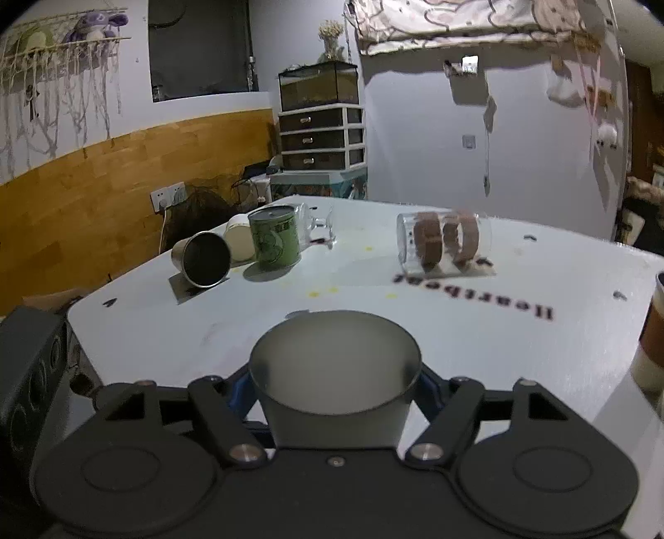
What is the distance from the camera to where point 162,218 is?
43.84 inches

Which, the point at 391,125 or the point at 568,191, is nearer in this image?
the point at 568,191

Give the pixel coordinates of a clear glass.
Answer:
[443, 241]

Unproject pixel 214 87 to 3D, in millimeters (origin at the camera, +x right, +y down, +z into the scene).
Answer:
(-617, -997, 1207)

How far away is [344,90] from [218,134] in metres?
0.614

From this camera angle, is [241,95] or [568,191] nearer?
[568,191]

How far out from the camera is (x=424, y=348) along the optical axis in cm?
29.4

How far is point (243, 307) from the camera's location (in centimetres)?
38.8

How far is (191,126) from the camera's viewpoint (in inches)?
43.68

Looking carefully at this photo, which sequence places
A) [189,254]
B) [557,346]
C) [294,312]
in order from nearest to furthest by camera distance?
[557,346] < [294,312] < [189,254]

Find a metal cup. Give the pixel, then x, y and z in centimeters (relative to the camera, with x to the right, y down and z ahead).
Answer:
[201, 264], at (-21.2, -3.6, 44.4)

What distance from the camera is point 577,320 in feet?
0.962

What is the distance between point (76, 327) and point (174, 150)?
3.264 ft

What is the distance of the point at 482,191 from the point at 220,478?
1323 mm

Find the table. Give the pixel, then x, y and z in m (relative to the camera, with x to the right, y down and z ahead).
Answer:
(539, 353), at (0.205, 0.067, 0.263)

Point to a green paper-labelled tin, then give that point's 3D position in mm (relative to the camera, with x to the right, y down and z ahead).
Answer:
(274, 239), at (-96, -72, 451)

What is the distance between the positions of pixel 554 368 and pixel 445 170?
1.128 metres

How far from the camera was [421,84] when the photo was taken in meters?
1.040

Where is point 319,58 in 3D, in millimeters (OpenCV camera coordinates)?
(-92, -1103, 1181)

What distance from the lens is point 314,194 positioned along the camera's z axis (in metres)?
1.222

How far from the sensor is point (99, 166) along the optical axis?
32.30 inches
